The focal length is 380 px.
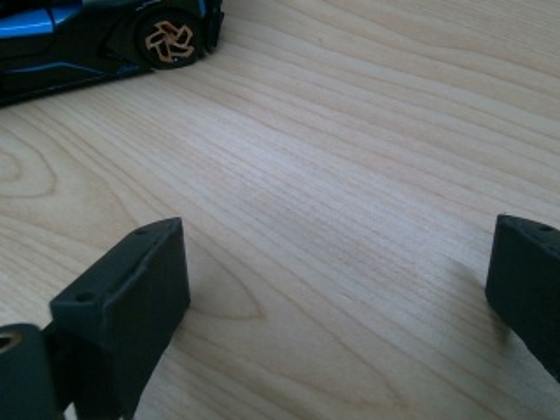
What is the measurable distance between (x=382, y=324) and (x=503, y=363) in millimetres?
31

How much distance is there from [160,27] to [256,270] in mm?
92

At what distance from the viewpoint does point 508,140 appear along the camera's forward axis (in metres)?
0.123

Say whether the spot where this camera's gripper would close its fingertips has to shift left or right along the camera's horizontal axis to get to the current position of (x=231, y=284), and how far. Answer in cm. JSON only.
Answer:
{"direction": "left", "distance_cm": 3.0}

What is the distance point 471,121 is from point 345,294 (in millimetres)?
77

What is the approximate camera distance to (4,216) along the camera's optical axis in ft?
0.394

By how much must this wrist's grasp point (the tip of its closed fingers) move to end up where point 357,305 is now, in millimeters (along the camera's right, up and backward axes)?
(4, -19, 11)

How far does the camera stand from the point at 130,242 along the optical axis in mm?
77

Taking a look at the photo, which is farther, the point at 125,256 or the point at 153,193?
the point at 153,193

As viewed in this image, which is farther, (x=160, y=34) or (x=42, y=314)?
(x=160, y=34)

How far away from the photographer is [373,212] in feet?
0.372

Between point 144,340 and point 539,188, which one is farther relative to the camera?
point 539,188

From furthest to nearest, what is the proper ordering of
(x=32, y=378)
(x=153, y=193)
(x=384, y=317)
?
(x=153, y=193) > (x=384, y=317) > (x=32, y=378)

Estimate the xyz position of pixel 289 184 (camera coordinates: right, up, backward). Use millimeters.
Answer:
(3, 8, -120)

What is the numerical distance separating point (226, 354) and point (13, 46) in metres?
0.120

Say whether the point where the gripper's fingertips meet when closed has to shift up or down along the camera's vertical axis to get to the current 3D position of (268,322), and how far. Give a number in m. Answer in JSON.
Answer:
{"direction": "down", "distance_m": 0.023}

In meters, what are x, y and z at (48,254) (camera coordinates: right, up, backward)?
(-0.066, -0.013, -0.113)

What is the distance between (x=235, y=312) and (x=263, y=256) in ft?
0.056

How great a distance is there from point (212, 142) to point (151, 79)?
0.040 metres

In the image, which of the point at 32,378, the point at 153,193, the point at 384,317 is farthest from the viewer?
the point at 153,193

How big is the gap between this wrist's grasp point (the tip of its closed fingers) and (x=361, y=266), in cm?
1.3

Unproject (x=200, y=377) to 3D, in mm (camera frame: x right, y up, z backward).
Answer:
(-19, -41, -95)

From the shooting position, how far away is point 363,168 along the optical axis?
0.121 meters

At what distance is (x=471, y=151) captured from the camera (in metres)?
0.122

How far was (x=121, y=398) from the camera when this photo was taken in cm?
6.2

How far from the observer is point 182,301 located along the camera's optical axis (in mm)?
95

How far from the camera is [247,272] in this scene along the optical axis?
4.21 inches
